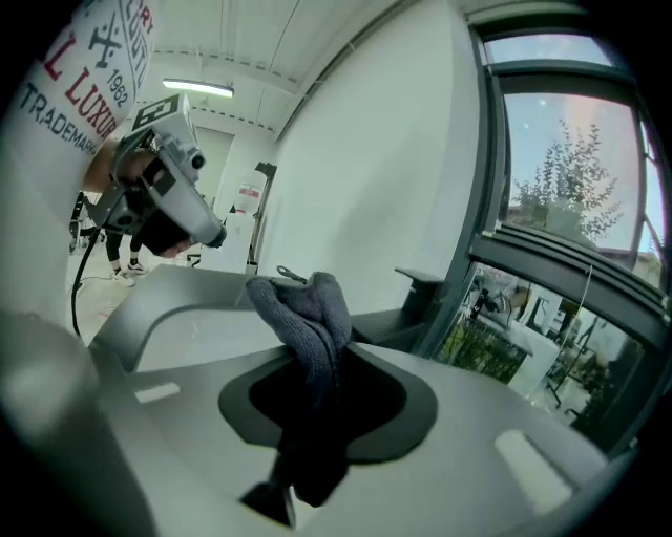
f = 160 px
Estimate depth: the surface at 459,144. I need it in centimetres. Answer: 27.7 cm
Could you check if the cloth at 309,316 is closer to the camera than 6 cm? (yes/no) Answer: No
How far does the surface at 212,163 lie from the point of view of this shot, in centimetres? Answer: 284.1 cm
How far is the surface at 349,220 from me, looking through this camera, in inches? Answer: 19.8 in
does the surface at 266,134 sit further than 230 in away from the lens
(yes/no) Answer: No
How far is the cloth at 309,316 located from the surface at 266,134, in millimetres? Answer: 4549 mm
